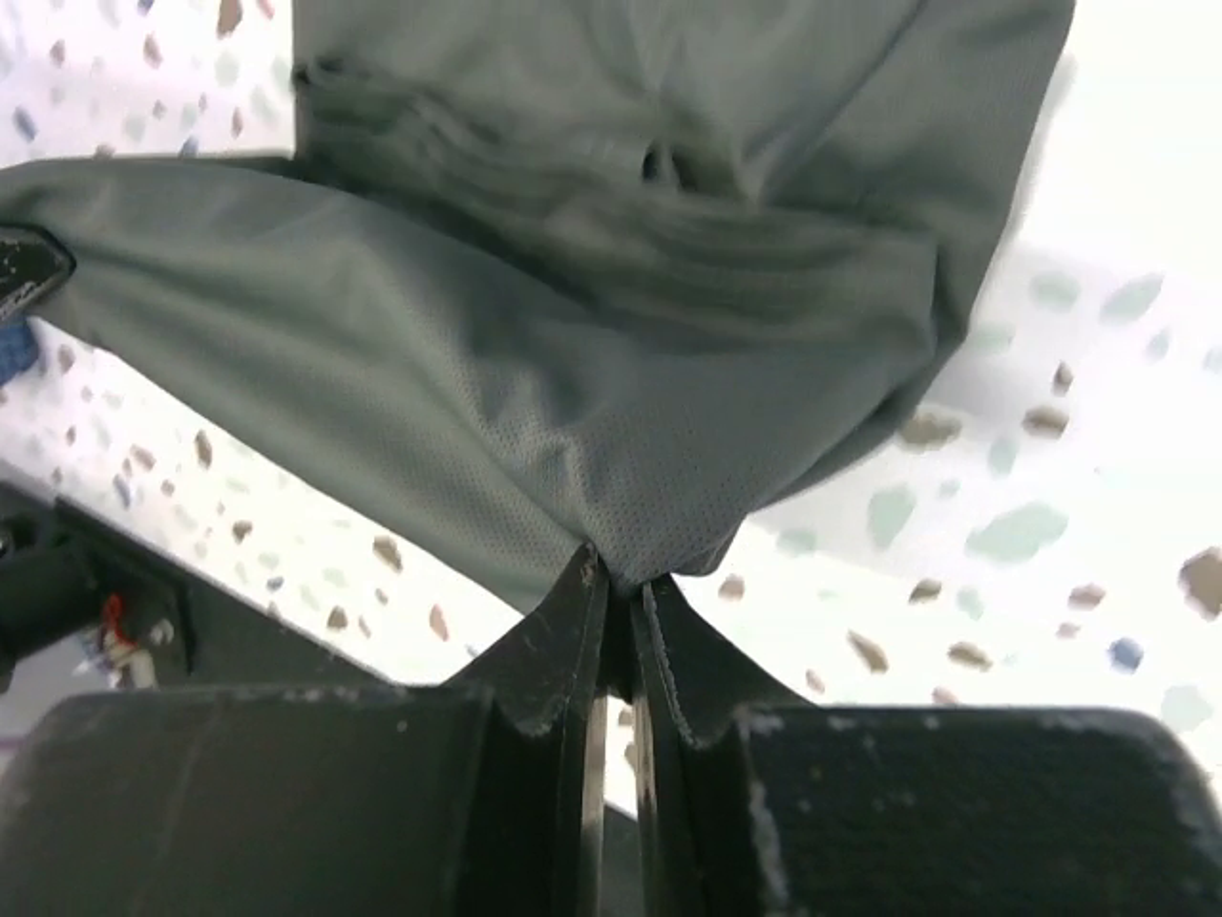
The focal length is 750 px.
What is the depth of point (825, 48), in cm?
17.9
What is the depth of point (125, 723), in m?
0.033
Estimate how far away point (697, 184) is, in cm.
21.1
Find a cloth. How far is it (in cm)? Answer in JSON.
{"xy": [510, 409], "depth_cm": 14.7}
